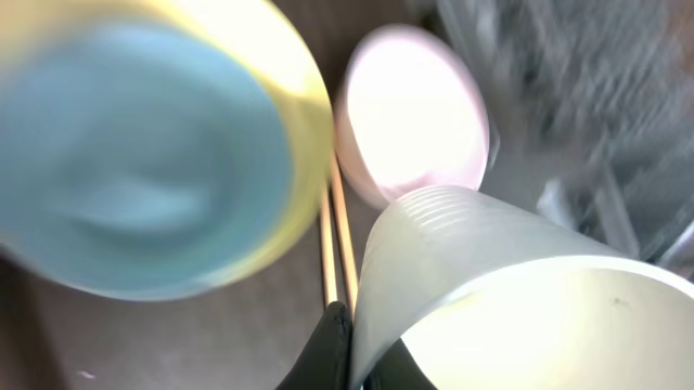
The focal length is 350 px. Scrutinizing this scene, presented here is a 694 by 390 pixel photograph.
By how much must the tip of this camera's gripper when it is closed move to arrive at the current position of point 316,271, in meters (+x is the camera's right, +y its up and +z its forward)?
(-0.021, -0.016, 0.137)

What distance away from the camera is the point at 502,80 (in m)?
0.275

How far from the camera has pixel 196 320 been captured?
192mm

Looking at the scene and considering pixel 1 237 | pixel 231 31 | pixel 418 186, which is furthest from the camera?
pixel 418 186

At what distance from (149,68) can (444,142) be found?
0.674 ft

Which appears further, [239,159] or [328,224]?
[328,224]

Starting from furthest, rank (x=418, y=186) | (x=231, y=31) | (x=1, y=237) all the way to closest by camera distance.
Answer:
1. (x=418, y=186)
2. (x=231, y=31)
3. (x=1, y=237)

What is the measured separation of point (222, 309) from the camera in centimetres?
20.0

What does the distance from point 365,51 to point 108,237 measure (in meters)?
0.176

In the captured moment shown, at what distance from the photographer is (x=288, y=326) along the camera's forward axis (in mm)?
217

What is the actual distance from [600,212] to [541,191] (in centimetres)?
4.1

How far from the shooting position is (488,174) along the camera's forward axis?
0.303 m

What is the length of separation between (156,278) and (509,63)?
280 mm

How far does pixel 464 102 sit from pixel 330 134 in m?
0.112

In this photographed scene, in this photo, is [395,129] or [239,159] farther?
[395,129]

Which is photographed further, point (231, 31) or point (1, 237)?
point (231, 31)

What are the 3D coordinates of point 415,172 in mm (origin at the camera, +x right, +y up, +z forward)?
(51, 18, 274)

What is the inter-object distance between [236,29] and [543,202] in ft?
0.841

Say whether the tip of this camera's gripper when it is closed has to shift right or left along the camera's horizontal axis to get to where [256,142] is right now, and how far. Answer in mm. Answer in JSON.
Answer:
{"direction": "left", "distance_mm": 53}

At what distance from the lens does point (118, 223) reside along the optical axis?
7.00 inches

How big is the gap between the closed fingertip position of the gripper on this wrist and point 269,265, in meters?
0.132

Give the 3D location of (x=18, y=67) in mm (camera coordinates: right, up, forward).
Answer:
(-154, 60, 162)

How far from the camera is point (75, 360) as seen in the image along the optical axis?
16.4cm

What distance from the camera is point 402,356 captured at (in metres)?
0.063

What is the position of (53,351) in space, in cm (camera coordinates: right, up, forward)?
(-13.6, -7.2, 16.0)

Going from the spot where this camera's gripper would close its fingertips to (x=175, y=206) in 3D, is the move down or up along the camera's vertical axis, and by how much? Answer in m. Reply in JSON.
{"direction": "up", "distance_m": 0.028}

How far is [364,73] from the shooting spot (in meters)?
0.223
